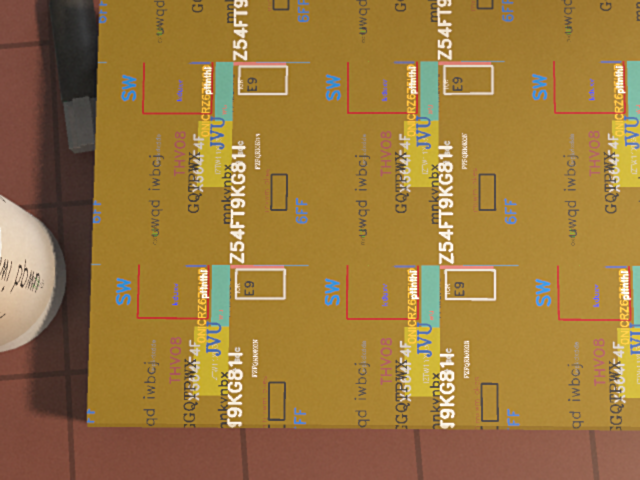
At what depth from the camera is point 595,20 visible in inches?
14.51

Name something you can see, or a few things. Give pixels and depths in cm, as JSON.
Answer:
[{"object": "plug", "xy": [77, 68], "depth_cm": 39.4}]

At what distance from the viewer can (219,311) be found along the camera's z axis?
1.183 feet

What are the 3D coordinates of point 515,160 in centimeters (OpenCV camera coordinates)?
(5.5, -2.2, 36.4)

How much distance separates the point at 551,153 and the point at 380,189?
4.9cm

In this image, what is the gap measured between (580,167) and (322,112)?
7.4 centimetres

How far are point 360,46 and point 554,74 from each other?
55mm

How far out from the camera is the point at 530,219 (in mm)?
361

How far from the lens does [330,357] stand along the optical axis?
358 mm

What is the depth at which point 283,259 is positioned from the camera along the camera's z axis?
14.26 inches

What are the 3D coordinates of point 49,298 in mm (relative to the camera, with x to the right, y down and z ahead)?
(-80, 17, 383)

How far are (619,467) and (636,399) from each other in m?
0.040

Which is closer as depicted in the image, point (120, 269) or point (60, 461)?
point (120, 269)

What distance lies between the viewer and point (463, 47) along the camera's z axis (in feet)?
1.210

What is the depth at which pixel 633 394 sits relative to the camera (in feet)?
1.161

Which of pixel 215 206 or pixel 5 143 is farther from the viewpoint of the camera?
pixel 5 143

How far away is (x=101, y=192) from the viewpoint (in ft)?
1.202

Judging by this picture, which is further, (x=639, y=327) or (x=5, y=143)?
(x=5, y=143)
